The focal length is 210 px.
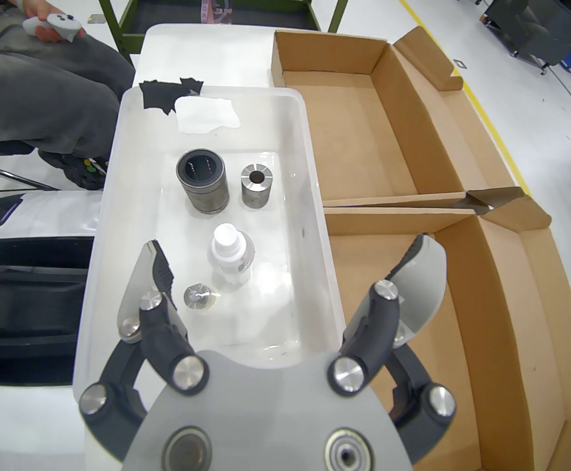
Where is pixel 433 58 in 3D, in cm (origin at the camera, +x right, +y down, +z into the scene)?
(31.2, -34.2, 40.0)

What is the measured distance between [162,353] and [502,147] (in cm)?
216.8

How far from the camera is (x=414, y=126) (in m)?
0.33

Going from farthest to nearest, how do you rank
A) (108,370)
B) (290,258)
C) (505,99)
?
(505,99) → (290,258) → (108,370)

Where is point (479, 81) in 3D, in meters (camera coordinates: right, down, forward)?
(1.710, -1.242, 1.648)

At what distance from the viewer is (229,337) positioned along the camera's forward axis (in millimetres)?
240

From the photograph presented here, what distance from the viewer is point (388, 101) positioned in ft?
1.25

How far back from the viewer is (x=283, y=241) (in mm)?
286

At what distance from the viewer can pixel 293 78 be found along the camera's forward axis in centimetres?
38.8

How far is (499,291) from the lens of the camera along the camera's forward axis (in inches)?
8.93

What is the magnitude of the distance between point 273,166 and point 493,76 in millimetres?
2775

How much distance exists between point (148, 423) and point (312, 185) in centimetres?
19.4

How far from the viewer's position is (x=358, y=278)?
27.7cm

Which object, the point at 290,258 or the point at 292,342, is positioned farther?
the point at 290,258

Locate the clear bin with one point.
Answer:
(312, 188)

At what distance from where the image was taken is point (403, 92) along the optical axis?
0.35m

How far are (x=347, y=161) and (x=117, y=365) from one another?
351 mm
